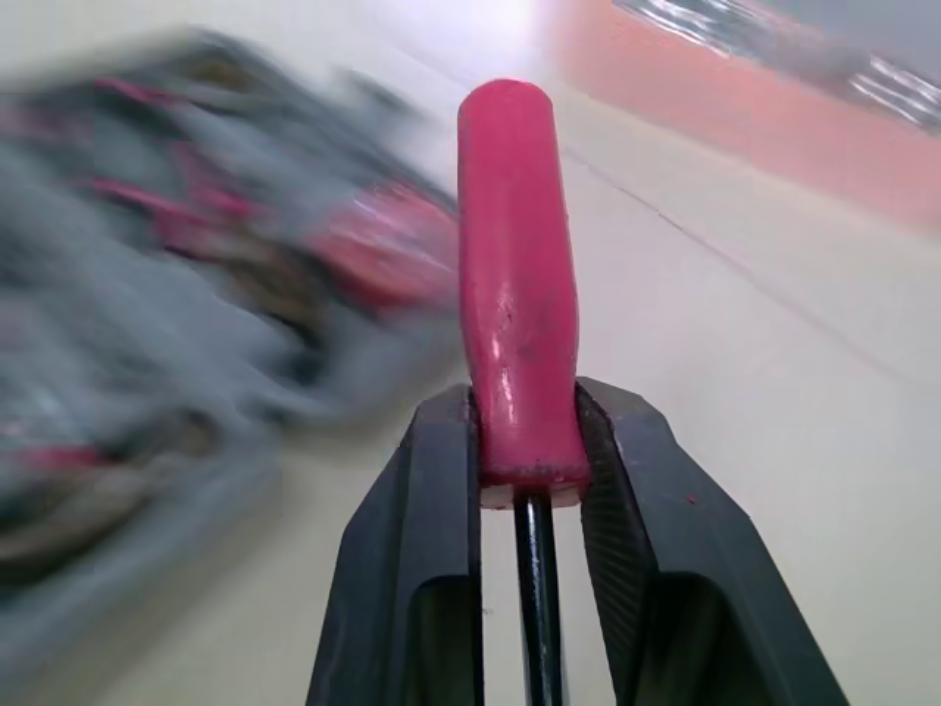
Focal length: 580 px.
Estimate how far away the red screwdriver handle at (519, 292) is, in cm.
10.3
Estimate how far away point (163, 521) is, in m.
0.146
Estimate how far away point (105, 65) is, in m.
0.258
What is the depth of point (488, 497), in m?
0.090
